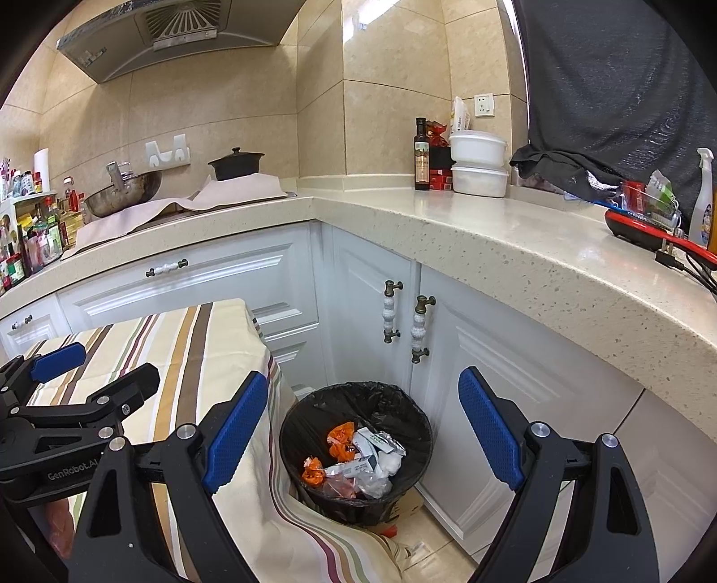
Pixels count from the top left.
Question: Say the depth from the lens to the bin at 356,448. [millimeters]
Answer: The bin at 356,448 sits 490 millimeters from the camera.

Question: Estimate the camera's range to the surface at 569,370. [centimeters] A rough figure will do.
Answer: The range from the camera to the surface at 569,370 is 21 centimeters.

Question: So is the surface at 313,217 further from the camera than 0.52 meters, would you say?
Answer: Yes.

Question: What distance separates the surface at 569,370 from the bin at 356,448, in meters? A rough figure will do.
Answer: The segment joining the surface at 569,370 and the bin at 356,448 has a length of 0.42 meters.

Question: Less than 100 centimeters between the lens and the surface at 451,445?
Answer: Yes.

